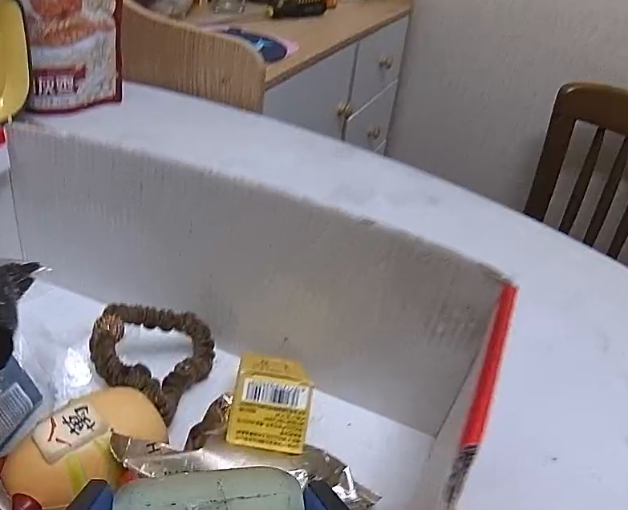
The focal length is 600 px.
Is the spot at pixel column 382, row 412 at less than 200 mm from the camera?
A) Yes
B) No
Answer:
B
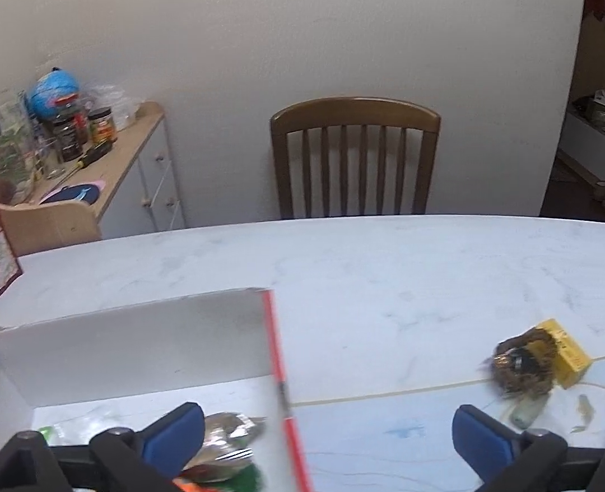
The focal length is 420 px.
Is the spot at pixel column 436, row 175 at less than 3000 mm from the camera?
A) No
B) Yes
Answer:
B
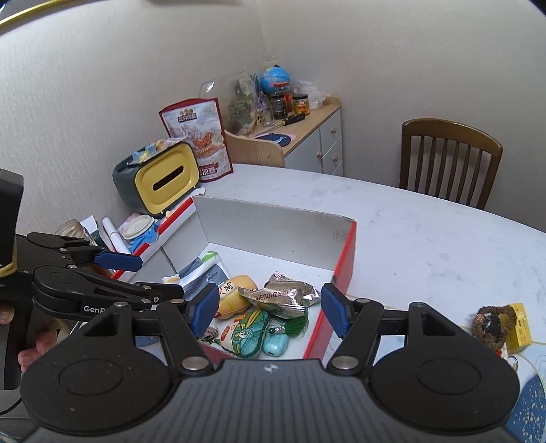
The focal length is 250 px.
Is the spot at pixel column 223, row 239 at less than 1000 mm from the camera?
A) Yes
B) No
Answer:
A
